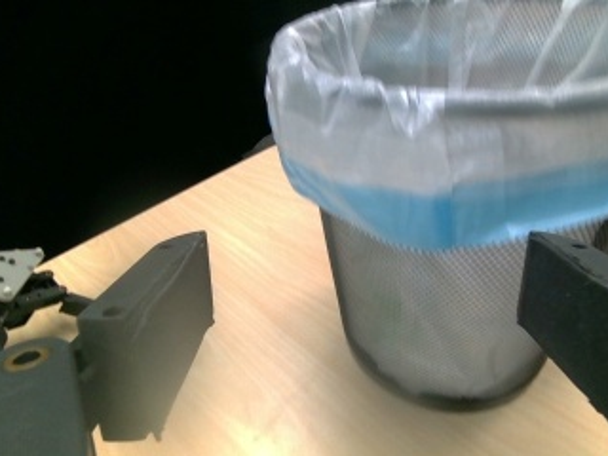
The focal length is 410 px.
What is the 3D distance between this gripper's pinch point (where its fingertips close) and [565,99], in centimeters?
11.2

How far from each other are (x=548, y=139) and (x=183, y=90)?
1466 millimetres

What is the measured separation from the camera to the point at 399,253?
0.25m

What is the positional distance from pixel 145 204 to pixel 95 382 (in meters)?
1.56

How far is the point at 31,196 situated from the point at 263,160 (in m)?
0.89

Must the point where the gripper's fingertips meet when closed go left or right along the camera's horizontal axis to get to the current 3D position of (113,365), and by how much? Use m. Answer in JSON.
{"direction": "left", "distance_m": 0.047}

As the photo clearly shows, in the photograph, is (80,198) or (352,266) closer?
(352,266)

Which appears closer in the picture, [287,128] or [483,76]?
[287,128]

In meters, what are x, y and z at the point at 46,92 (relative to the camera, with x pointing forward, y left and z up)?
(1.160, 0.699, 0.371)

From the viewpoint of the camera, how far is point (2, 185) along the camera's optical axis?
117.7cm

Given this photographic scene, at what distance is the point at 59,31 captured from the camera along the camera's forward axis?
3.681 feet

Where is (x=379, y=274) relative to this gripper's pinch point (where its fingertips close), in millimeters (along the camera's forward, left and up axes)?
(161, -35, -24)

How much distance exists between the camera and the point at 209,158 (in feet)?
5.47

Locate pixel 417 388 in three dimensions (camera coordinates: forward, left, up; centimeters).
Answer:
(32.6, -9.1, -12.9)

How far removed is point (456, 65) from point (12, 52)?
45.71 inches

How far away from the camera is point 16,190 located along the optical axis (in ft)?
3.96

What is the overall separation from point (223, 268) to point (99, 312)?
441 mm

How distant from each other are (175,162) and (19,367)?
5.172 feet

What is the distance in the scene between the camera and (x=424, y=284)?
0.25 metres

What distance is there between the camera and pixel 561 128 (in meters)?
0.16

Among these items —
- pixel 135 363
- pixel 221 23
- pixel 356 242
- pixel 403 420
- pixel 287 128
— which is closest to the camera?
pixel 135 363

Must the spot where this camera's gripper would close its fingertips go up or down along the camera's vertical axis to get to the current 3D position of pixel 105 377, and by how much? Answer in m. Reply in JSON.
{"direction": "down", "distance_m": 0.018}

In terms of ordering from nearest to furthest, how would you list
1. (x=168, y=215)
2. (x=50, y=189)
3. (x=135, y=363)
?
(x=135, y=363)
(x=168, y=215)
(x=50, y=189)

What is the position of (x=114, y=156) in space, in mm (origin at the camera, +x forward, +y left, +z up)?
(1378, 613, 232)

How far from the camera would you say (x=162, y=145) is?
1.49 m

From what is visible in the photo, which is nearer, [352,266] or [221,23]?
[352,266]

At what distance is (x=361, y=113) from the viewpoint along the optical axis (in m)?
0.17
